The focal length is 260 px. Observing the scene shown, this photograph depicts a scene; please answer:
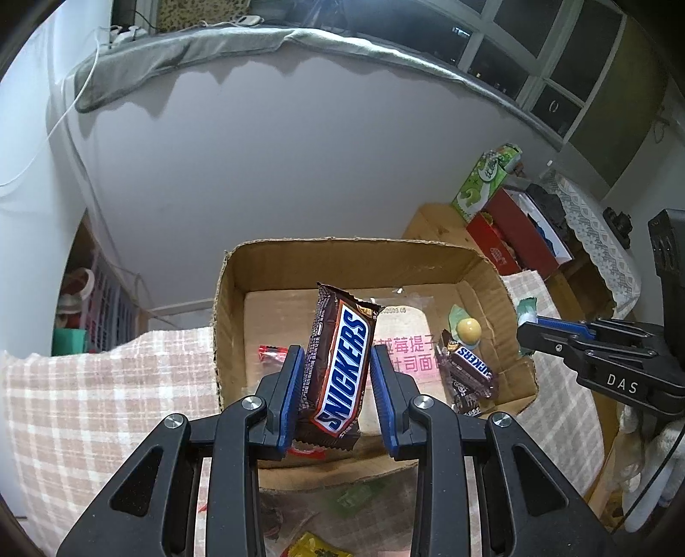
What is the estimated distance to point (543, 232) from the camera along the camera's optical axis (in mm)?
680

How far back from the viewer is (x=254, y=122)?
16.90 inches

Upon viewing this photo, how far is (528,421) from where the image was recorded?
8.81 inches

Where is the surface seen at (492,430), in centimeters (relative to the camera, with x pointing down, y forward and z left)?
(4.4, 6.1, -4.7)

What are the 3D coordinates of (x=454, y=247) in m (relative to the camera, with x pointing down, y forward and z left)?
(-0.039, 0.247, -0.118)

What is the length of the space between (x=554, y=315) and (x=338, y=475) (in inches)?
16.50

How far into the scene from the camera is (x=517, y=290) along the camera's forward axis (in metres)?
0.337

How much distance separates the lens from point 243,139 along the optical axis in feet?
1.486

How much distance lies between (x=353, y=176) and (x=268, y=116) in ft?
0.914

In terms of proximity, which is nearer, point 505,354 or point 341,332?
point 341,332

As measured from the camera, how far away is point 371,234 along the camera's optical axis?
87.8 centimetres

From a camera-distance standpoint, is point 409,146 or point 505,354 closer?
point 505,354

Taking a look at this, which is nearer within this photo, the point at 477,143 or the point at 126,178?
the point at 126,178

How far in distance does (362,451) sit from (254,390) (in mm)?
98

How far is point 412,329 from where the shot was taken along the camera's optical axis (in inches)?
8.30

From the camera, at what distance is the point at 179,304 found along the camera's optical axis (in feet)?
2.750

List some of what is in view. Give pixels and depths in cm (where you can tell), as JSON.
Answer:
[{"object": "yellow packet", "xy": [313, 546]}, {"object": "small Snickers", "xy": [471, 369], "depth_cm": 21.4}, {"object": "checked cloth", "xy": [107, 386]}, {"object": "open cardboard box", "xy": [343, 252], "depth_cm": 22.1}]

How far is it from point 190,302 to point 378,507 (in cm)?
90.4
